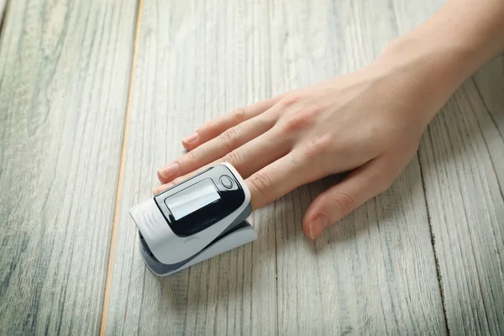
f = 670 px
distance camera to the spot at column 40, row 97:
39.0 centimeters
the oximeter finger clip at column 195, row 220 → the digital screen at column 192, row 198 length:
1.1 centimeters
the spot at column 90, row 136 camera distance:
37.9 centimeters
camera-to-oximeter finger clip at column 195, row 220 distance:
31.7 centimeters
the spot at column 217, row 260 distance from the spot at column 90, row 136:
10.3 centimeters
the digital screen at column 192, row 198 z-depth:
32.0 centimeters
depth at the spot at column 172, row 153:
37.7 centimeters
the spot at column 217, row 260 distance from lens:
34.7 centimeters
